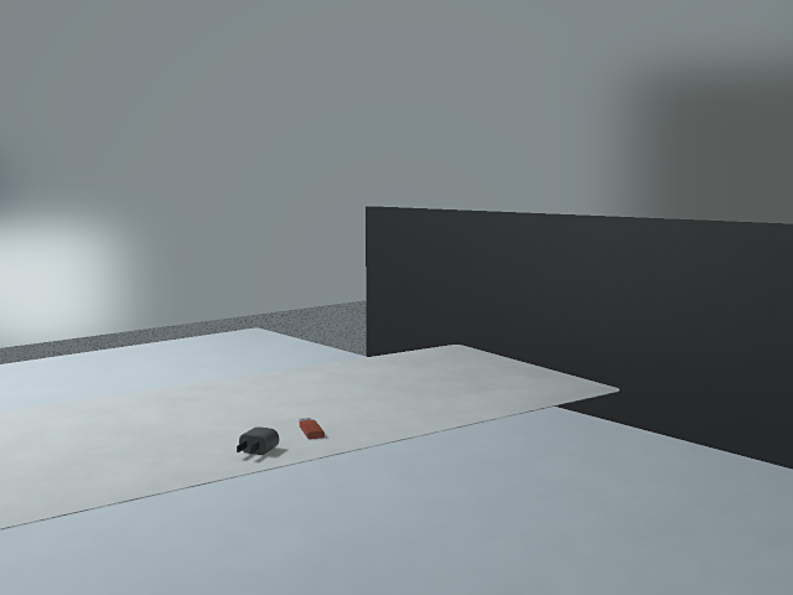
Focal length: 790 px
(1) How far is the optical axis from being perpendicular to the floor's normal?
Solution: 9 deg.
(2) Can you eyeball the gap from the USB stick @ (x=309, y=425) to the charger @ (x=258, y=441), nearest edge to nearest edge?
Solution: 35 mm.
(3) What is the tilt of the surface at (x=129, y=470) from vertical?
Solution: 90 deg.
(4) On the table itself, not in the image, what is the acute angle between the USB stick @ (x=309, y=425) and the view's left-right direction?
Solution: 71 deg.
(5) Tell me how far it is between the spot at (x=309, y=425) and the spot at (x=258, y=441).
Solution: 76 mm.
